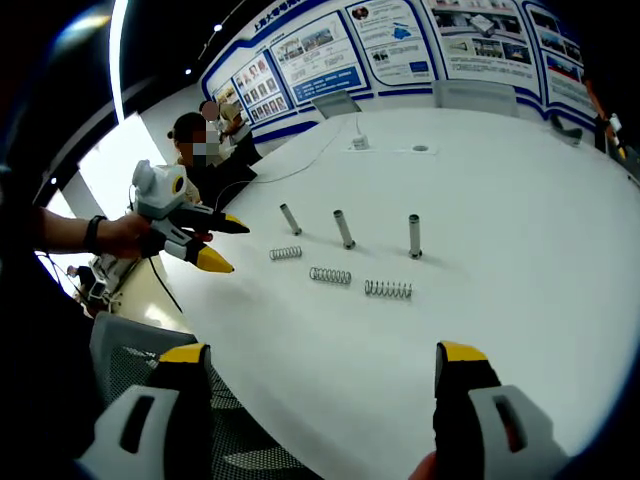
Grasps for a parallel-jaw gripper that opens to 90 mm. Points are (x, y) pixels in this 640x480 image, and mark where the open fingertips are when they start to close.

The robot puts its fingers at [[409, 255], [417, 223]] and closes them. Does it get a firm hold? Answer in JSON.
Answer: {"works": true}

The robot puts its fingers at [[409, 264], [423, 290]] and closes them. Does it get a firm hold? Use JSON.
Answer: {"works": false, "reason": "misses"}

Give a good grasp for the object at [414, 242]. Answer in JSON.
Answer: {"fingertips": [[400, 239], [429, 238]]}

